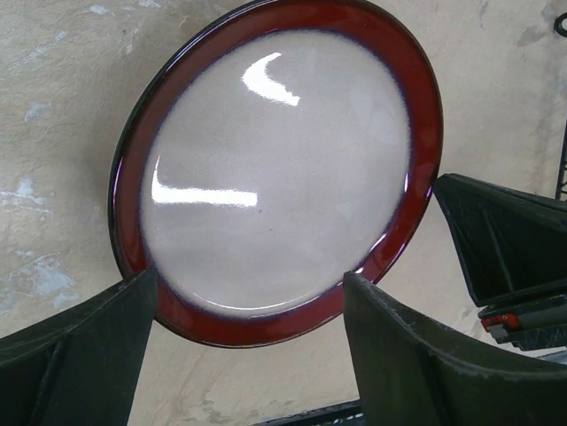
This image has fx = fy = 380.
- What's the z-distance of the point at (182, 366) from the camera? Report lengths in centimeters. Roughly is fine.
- Around 27 cm.
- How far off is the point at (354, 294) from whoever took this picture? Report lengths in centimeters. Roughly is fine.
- Around 12 cm.
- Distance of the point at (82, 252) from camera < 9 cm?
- No.
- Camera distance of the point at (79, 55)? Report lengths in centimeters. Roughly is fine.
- Around 16 cm.
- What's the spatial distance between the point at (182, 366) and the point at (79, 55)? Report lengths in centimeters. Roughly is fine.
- Around 21 cm.
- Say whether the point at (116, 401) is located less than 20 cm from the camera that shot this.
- Yes.
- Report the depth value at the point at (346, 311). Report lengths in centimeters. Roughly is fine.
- Around 14 cm.
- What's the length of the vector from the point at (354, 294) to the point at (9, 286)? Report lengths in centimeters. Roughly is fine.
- Around 18 cm.
